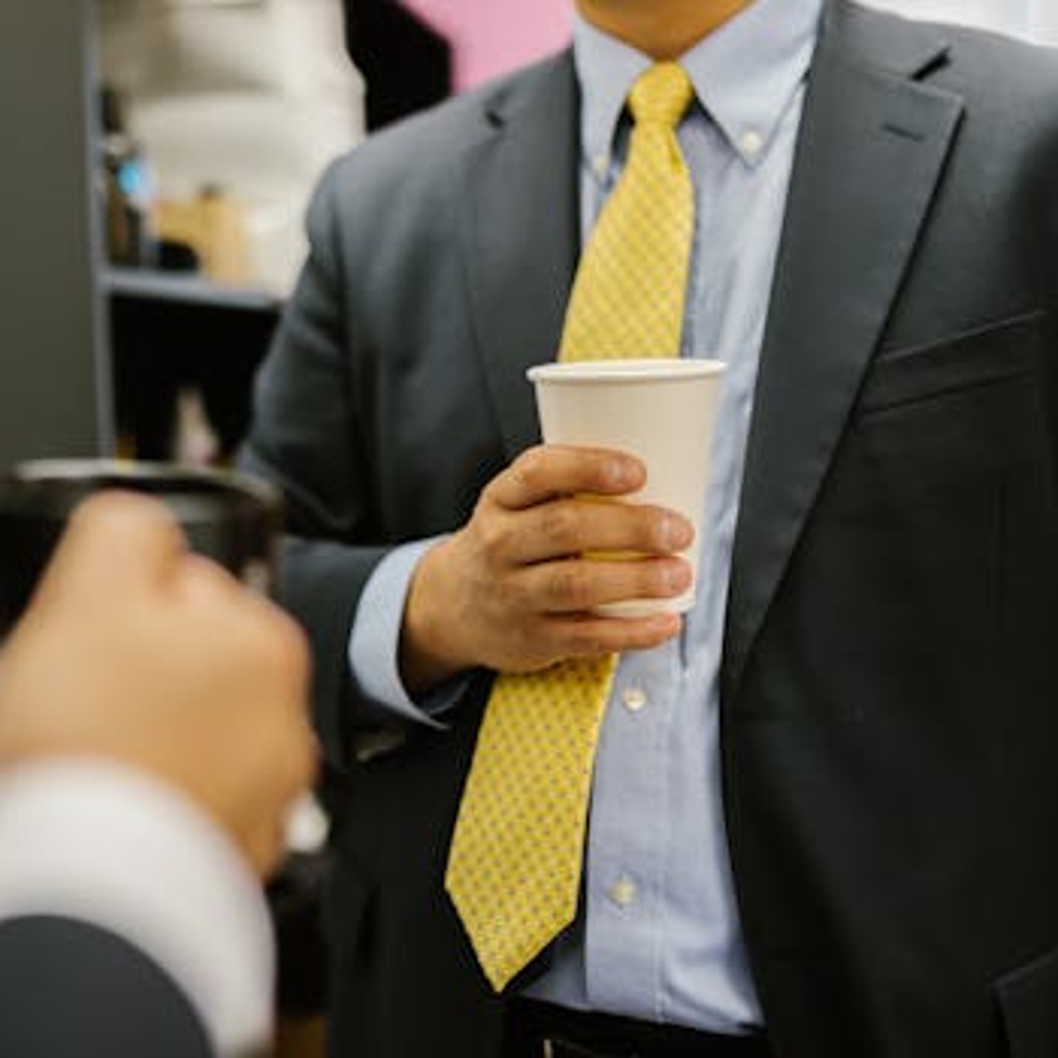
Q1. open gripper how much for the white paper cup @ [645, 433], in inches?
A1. Looks like 3.0in.

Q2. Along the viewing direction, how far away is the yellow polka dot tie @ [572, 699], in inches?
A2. Somewhere near 48.1in.

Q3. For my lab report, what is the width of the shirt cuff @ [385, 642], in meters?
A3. About 0.064m.

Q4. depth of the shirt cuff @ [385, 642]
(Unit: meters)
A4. The camera is 1.293m from the shirt cuff @ [385, 642].

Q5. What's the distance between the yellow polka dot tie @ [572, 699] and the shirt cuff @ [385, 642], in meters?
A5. 0.119m or so.

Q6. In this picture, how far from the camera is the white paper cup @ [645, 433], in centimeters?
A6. 109.3cm, roughly.

